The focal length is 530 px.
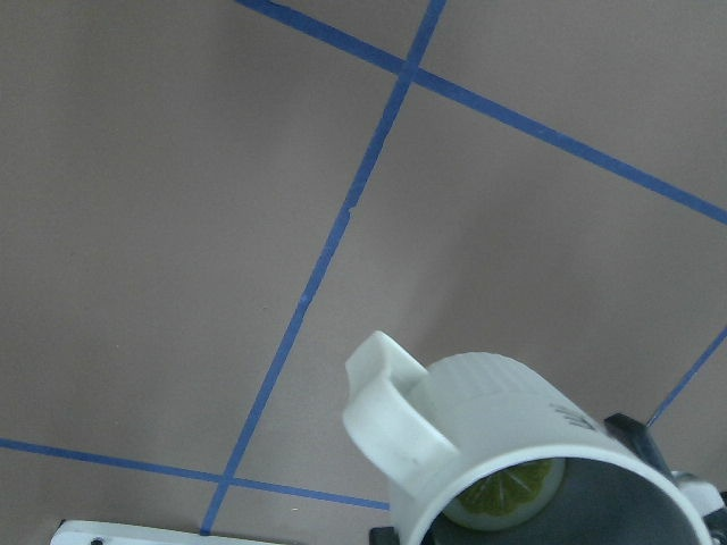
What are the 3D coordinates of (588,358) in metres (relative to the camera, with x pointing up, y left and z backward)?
(-0.077, -0.210, -0.494)

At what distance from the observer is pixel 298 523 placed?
54.1cm

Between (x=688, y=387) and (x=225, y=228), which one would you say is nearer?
(x=225, y=228)

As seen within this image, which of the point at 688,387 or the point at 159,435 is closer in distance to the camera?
the point at 159,435

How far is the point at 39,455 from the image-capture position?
0.448m

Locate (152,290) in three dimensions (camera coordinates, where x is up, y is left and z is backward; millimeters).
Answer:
(-11, 157, -392)

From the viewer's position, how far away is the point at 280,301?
0.413 meters

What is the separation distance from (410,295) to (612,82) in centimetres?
21.4

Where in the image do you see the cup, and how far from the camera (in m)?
(500,396), 0.184 m

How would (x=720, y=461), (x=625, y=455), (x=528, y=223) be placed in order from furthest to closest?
(x=720, y=461) → (x=528, y=223) → (x=625, y=455)

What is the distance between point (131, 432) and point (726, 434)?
615 millimetres

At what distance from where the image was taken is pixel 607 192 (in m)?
0.413

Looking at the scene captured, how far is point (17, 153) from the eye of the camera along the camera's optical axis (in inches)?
13.14

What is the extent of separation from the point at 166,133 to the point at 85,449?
0.288 m

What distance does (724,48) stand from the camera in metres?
0.371

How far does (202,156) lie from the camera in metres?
0.352

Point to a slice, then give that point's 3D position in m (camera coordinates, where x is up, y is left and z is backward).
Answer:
(508,496), at (-0.093, -0.061, -0.222)

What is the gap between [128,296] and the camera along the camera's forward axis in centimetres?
39.2

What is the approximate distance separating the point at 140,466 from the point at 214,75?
1.130 ft
